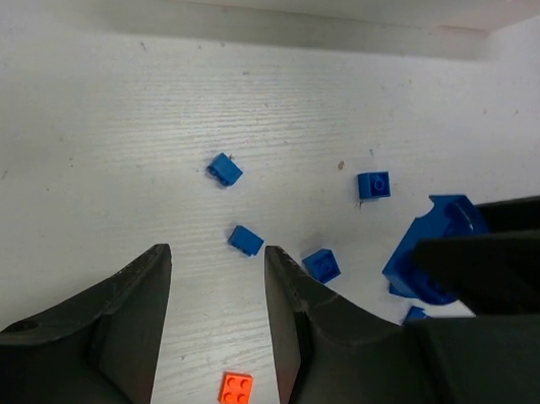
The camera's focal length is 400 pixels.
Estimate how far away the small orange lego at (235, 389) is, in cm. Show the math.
Real size ≈ 1.6 cm
Edge pixels: (222, 387), (250, 392)
Size in the image = √((250 − 222)² + (392 − 387)²) = 28 px
Distance from the camera = focal length × real size / size in the image = 400 × 1.6 / 28 = 22.9 cm
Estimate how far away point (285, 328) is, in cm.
9.6
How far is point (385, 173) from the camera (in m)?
0.24
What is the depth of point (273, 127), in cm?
22.7
